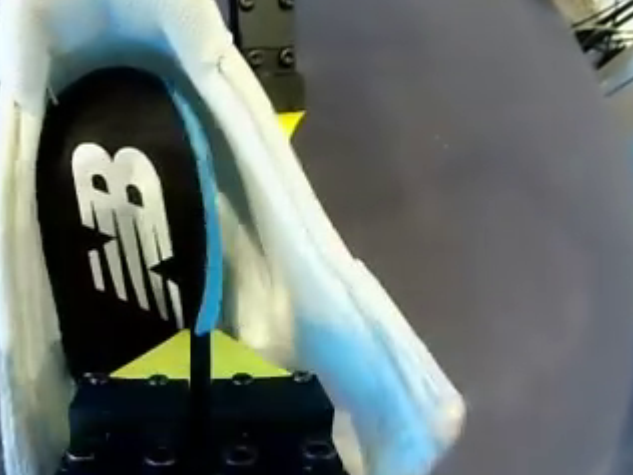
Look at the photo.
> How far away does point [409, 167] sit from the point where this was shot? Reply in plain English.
As far as I can tell, point [409, 167] is 21.9 cm from the camera.
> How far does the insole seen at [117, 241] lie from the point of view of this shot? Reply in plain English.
As far as I can tell, the insole seen at [117, 241] is 10.1 cm from the camera.
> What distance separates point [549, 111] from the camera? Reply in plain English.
The distance between the lens and point [549, 111] is 28.3 cm.
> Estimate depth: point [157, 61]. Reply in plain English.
The camera sees point [157, 61] at a depth of 9.4 cm.
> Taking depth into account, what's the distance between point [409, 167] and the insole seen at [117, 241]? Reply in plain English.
The distance from point [409, 167] to the insole seen at [117, 241] is 15.9 cm.
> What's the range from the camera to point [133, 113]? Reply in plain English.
The z-distance from the camera to point [133, 113] is 9.8 cm.
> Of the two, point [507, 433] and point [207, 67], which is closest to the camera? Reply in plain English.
For point [507, 433] versus point [207, 67], closer to the camera is point [207, 67].
